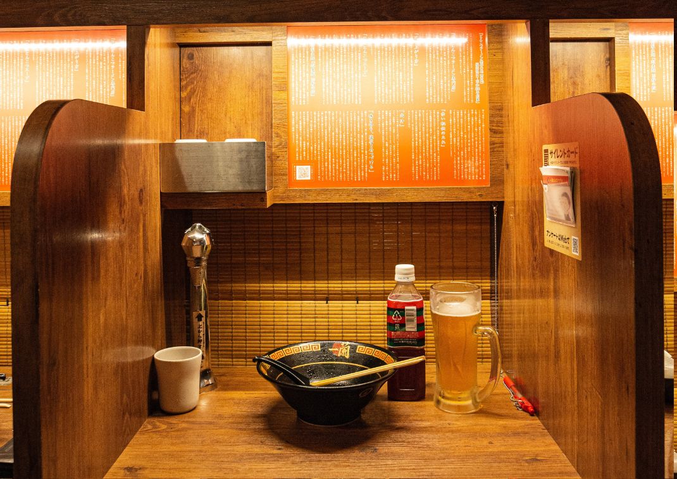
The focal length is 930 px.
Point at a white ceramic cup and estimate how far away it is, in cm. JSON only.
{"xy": [178, 377], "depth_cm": 142.0}
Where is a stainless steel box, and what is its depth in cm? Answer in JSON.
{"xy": [214, 167], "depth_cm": 149.0}
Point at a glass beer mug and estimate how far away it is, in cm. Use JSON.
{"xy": [461, 347], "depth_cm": 141.7}
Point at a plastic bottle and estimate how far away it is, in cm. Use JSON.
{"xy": [405, 336], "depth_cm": 145.8}
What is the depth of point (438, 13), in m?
1.33
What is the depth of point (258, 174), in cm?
148.1
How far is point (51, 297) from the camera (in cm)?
111.6
